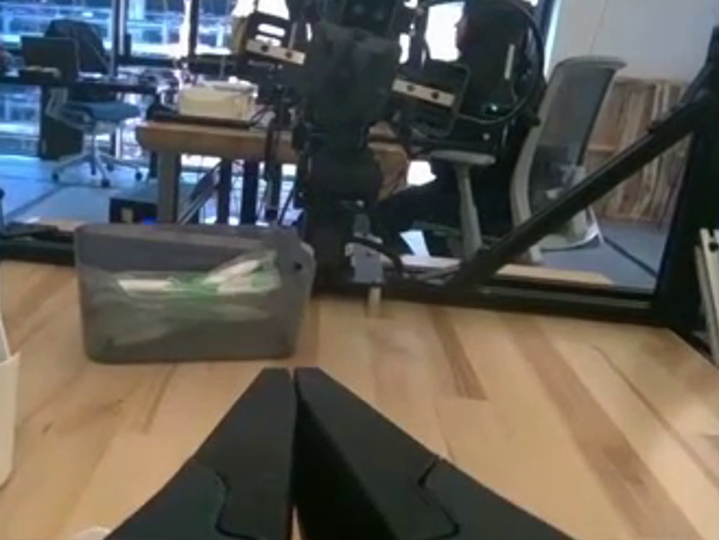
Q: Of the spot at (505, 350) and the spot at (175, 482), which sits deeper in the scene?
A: the spot at (505, 350)
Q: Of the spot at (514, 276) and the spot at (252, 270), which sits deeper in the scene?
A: the spot at (514, 276)
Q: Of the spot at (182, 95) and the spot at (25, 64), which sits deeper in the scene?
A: the spot at (25, 64)
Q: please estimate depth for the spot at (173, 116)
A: approximately 216.4 centimeters
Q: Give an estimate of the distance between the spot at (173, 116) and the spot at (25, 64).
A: approximately 237.3 centimeters
